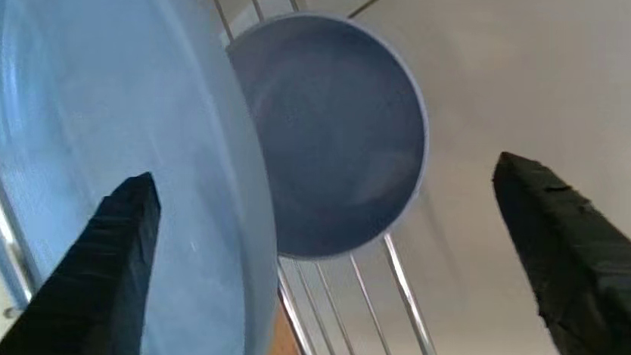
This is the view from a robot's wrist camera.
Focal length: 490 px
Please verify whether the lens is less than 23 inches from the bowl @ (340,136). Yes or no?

Yes

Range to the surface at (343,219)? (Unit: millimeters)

256

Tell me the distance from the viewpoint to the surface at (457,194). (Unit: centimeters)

36

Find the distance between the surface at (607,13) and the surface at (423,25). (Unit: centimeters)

11

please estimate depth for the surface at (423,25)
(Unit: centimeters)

34

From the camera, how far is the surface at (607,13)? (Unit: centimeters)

26

